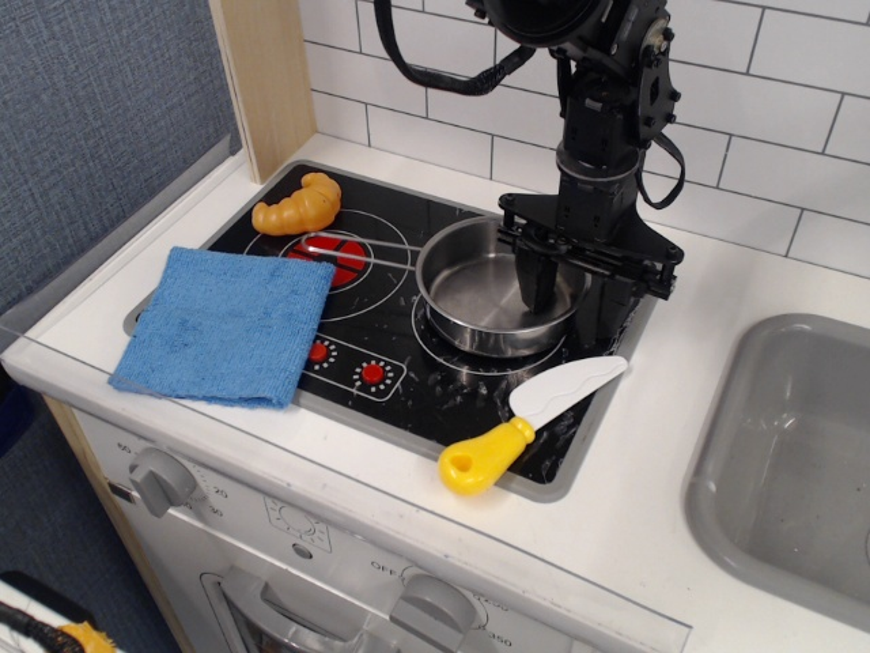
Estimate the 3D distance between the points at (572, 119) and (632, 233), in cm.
7.7
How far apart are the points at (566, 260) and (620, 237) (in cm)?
3.6
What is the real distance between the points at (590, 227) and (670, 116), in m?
0.066
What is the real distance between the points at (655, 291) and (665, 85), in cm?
11.1
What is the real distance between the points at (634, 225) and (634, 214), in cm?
0.9
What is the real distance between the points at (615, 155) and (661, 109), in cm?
3.0
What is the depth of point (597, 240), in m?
0.424
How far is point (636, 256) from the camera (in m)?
0.421
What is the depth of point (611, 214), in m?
0.410
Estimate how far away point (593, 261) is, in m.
0.444
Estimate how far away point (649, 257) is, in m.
0.418
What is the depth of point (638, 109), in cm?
36.2
